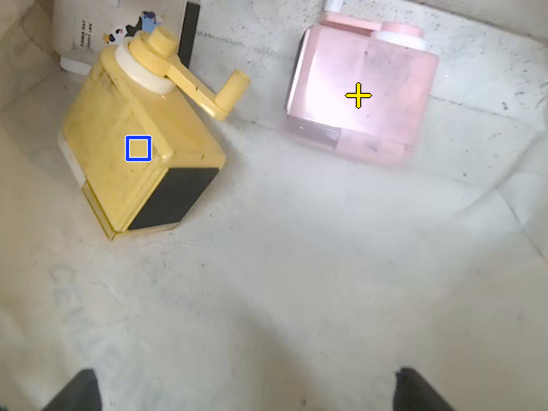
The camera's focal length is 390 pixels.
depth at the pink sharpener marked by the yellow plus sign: 22.4 centimeters
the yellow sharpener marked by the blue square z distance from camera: 18.3 centimeters
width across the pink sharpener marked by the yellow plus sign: 7.8 centimeters
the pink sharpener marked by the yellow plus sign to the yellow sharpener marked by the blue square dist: 12.6 centimeters
